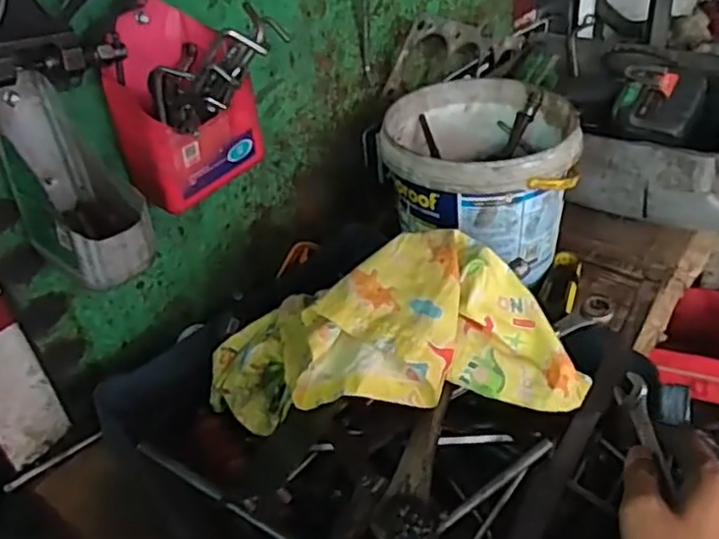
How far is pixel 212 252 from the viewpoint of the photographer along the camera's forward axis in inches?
27.90

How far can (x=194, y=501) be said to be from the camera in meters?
0.539

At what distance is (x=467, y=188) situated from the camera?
646 mm

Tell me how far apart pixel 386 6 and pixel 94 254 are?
18.63 inches

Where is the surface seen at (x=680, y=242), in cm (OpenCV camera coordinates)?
(38.7, -3.2, 80.8)

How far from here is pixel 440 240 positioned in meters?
0.587

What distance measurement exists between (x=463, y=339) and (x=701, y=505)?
0.226m

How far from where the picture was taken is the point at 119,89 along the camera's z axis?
1.764ft

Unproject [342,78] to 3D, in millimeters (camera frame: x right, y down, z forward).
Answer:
(-19, -217, 763)

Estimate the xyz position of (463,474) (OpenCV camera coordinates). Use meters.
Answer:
(0.090, 0.177, 0.600)

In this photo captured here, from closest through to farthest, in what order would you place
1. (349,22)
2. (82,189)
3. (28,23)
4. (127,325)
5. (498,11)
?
(28,23) < (82,189) < (127,325) < (349,22) < (498,11)

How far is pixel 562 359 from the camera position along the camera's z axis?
55.1cm

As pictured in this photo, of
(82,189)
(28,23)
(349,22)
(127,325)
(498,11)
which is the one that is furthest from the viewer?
(498,11)

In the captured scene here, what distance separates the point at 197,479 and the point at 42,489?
0.198m

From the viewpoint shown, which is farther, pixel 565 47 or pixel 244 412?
pixel 565 47

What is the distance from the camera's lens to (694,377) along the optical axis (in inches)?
39.16

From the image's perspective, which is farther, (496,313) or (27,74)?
(496,313)

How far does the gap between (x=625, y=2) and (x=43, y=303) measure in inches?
58.76

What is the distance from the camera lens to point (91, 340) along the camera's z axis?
629 mm

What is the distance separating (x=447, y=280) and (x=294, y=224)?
28.3 cm

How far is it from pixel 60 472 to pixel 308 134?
41.3cm

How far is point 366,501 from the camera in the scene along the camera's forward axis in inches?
20.14

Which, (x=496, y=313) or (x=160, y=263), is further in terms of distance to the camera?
(x=160, y=263)
